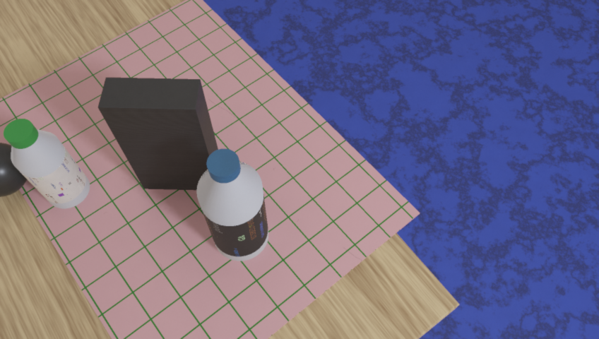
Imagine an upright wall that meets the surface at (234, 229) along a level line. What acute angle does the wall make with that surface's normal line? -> approximately 90 degrees
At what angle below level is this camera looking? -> approximately 61 degrees
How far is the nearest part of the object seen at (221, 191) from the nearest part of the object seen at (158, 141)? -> approximately 1.3 inches
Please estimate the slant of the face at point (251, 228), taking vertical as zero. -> approximately 0 degrees
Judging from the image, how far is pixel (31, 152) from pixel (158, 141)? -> approximately 5.3 inches
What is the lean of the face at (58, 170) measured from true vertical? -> approximately 0 degrees
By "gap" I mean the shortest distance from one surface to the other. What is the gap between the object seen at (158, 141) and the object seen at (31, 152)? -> approximately 2.7 inches
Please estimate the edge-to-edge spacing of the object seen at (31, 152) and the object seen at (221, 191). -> approximately 6.7 inches
